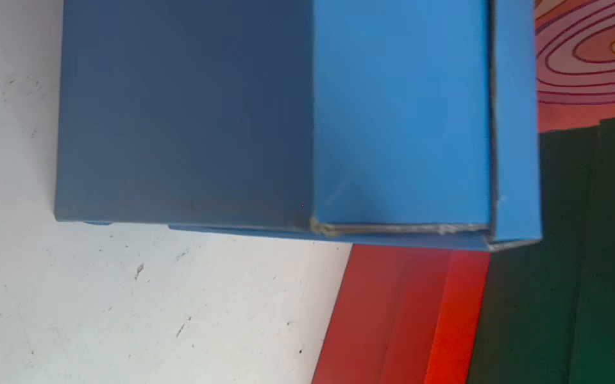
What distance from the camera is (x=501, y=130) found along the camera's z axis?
152 mm

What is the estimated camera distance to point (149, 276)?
0.313 meters

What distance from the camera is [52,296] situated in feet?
0.881

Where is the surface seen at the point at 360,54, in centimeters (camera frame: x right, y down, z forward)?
(1.4, -3.6, 12.1)

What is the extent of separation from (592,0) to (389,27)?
579 millimetres

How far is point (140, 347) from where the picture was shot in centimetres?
30.7

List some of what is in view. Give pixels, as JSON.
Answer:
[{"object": "blue shoebox", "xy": [268, 43]}]

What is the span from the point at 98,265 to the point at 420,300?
269mm

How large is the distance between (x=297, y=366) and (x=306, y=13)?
1.175ft

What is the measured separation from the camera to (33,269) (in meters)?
0.261

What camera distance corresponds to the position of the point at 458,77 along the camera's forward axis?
5.72 inches

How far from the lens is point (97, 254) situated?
288 mm

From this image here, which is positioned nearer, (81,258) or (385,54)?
(385,54)

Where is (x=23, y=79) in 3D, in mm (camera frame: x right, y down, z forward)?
(-179, -66, 261)

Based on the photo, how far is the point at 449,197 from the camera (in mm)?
142

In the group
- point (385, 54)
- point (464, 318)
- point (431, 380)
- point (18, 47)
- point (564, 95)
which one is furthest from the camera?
point (564, 95)

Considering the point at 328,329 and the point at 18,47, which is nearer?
the point at 18,47

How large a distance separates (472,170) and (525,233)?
36mm
